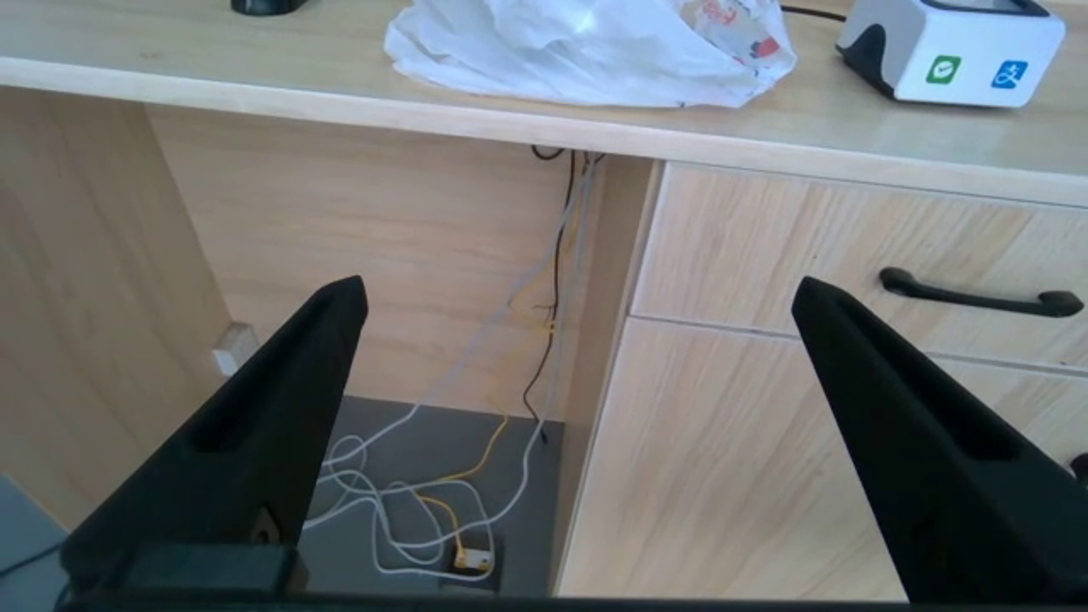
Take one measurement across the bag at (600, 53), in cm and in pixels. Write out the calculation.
Real size ≈ 26.1 cm
Opposite edges: (388, 53), (793, 53)
Size in pixels = 793 − 388 = 405 px
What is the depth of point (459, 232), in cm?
96.6
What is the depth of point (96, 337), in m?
0.848
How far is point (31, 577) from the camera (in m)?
0.987
